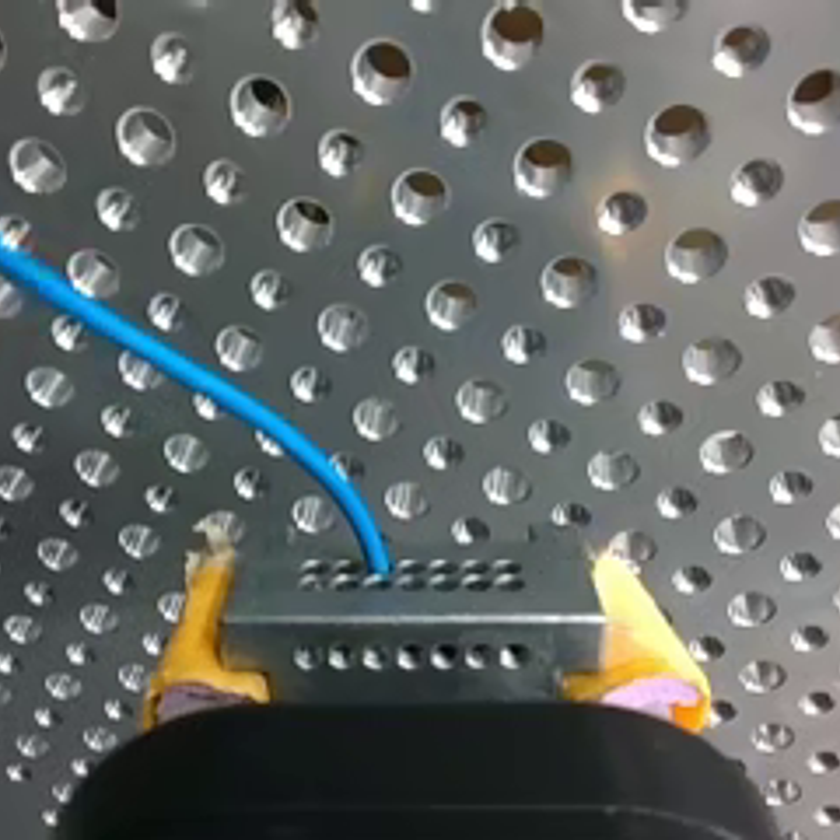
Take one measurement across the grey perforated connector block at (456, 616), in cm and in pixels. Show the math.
Actual span ≈ 4.0 cm
Edges: (224, 622), (599, 613)
Span in the image = √((599 - 224)² + (622 - 613)²) = 375 px
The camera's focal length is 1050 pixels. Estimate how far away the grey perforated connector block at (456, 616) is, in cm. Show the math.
Distance = focal length · actual span / span in the image = 1050 · 4.0 / 375 = 11.2 cm
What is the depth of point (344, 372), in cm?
19.2
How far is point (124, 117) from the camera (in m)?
0.17
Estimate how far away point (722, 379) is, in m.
0.18
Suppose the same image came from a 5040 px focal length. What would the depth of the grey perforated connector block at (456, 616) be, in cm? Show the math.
Distance = focal length · actual span / span in the image = 5040 · 4.0 / 375 = 53.8 cm
